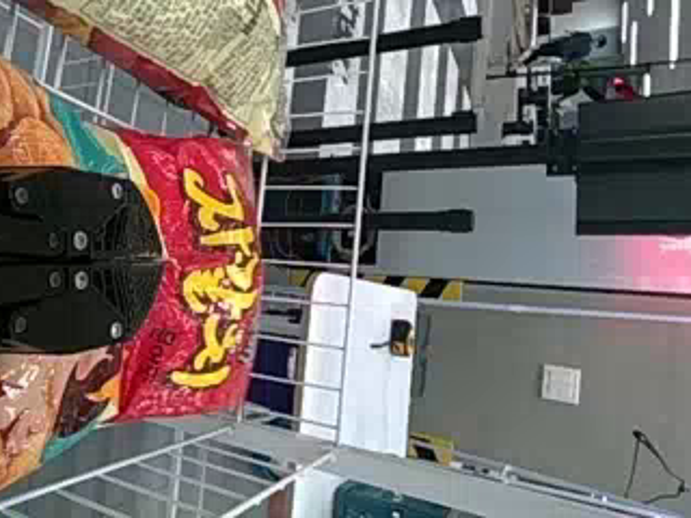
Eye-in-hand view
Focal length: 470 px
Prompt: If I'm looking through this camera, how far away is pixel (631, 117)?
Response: 1.10 m, roughly.

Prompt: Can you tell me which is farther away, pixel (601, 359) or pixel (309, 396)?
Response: It's pixel (601, 359).

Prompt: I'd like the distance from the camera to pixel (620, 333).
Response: Estimated at 1.67 m.

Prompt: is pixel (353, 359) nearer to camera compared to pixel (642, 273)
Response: yes

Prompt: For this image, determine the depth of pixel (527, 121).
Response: Roughly 8.30 m.

